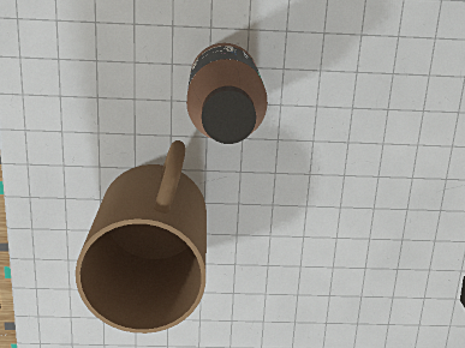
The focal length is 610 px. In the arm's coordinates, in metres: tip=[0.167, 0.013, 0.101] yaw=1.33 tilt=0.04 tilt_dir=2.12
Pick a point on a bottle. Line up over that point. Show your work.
Bottle: pixel (226, 94)
Where the gripper would land: (218, 98)
Offset right in the image ~ 0.004 m
Offset up in the image ~ 0.003 m
Image right, in the arm's axes = (cos(yaw), sin(yaw)) = (cos(1.33), sin(1.33)) = (0.238, 0.971)
Image up, in the arm's axes = (-sin(yaw), cos(yaw)) = (-0.971, 0.238)
Move = offset right * image right + offset up * image up = 0.004 * (0.238, 0.971) + 0.003 * (-0.971, 0.238) = (-0.002, 0.005) m
Goal = tip + move = (0.167, 0.013) + (-0.002, 0.005) = (0.165, 0.018) m
Distance to move = sqrt((-0.002)**2 + 0.005**2) = 0.005 m
Already lined up (within 0.02 m)? 0.005 < 0.02, so yes
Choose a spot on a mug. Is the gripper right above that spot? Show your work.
Mug: pixel (145, 258)
Where the gripper would land: (218, 98)
Offset right in the image ~ -0.058 m
Offset up in the image ~ -0.152 m
Image right, in the arm's axes = (cos(yaw), sin(yaw)) = (cos(1.33), sin(1.33)) = (0.238, 0.971)
Image up, in the arm's axes = (-sin(yaw), cos(yaw)) = (-0.971, 0.238)
Move = offset right * image right + offset up * image up = -0.058 * (0.238, 0.971) + (-0.152) * (-0.971, 0.238) = (0.134, -0.092) m
Goal = tip + move = (0.167, 0.013) + (0.134, -0.092) = (0.301, -0.079) m
Distance to move = sqrt(0.134**2 + (-0.092)**2) = 0.163 m
Lined up (within 0.02 m)? 0.163 >= 0.02, so no
